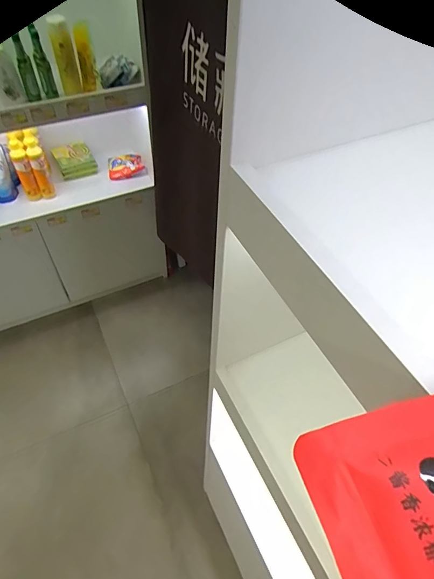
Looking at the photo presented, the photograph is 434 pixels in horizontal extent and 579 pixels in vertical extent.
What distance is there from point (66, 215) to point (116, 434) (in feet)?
2.87

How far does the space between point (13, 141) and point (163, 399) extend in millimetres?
1066

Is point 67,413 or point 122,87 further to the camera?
point 67,413

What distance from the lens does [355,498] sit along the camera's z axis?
0.18m

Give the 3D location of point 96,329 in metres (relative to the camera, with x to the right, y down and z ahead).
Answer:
(-0.526, 0.175, 1.696)

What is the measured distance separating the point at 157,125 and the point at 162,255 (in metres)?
0.77

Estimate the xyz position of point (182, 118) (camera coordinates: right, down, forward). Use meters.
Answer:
(-0.108, -0.528, 1.202)

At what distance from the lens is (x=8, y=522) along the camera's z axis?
1407 mm

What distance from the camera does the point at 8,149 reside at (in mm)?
1200

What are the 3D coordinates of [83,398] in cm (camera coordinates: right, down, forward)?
(-55.8, 45.3, 161.8)

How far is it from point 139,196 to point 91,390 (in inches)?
32.69

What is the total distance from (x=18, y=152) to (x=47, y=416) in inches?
40.28

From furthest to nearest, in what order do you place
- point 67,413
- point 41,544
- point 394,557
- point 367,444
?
point 67,413, point 41,544, point 367,444, point 394,557

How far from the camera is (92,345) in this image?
1716 mm

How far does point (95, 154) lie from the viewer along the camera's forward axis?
1450 mm

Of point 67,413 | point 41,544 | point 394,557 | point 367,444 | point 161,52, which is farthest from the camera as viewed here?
point 67,413

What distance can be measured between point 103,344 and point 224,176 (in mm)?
1488

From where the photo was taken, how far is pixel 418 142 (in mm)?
424

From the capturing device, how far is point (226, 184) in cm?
36.2

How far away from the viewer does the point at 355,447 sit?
0.620ft

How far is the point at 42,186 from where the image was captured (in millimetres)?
1323

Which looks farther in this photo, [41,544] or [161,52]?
[41,544]

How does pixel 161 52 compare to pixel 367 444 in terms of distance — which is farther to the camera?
pixel 161 52
